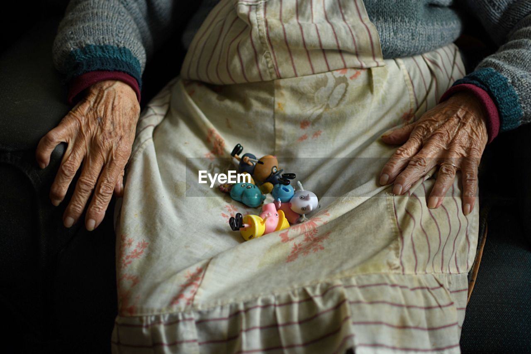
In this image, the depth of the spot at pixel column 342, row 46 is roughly 80.3cm.
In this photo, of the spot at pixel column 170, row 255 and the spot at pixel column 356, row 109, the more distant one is the spot at pixel column 356, row 109.
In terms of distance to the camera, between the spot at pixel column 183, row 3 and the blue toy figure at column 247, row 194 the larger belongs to the spot at pixel column 183, row 3.
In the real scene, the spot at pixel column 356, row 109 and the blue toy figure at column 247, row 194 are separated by 18.3cm, point to point.
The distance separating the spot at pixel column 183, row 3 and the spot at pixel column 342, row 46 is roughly 30.7cm.
